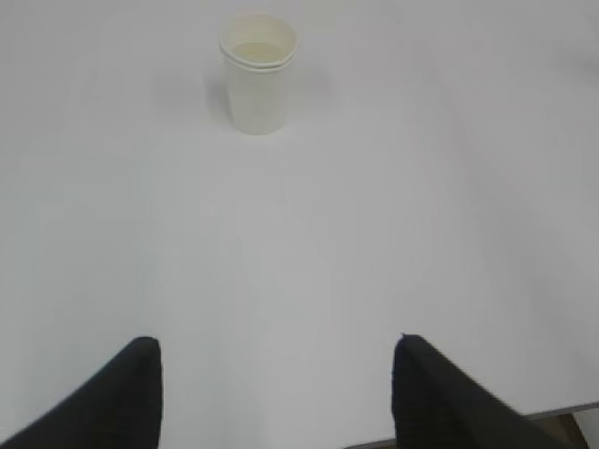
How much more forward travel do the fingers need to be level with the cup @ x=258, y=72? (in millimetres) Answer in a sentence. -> That'd be 358 mm.
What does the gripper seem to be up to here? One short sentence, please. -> It may be getting ready to pick up the pale container, though it isn't holding anything yet.
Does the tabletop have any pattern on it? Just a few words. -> No, plain white
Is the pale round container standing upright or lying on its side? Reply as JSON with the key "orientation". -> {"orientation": "upright"}
